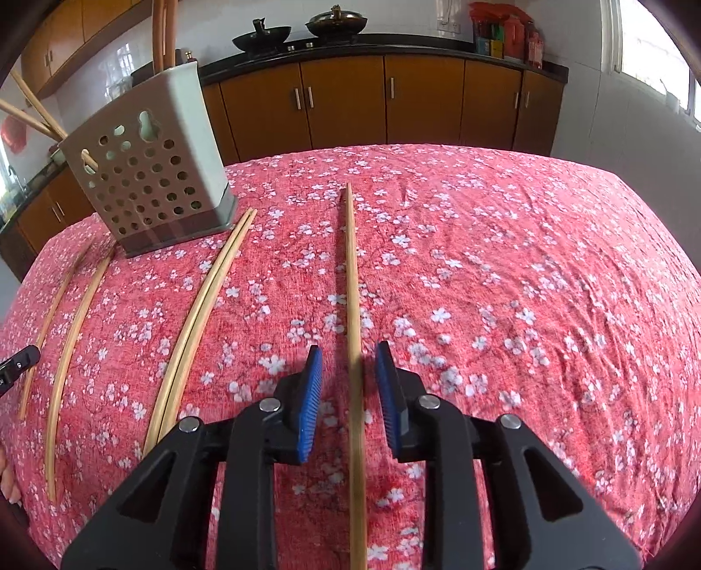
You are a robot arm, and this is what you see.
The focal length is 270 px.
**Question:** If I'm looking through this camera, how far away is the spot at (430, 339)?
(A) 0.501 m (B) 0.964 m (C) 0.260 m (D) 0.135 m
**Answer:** (D) 0.135 m

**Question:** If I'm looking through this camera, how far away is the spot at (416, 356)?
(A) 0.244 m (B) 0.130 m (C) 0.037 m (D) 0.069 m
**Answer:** (B) 0.130 m

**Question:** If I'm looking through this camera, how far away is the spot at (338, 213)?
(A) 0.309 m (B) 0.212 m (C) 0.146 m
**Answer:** (B) 0.212 m

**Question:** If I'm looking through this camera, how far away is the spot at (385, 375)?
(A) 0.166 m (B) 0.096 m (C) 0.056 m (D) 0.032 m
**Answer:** (B) 0.096 m

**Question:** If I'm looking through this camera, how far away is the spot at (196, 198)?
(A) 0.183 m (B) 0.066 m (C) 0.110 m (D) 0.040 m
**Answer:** (A) 0.183 m

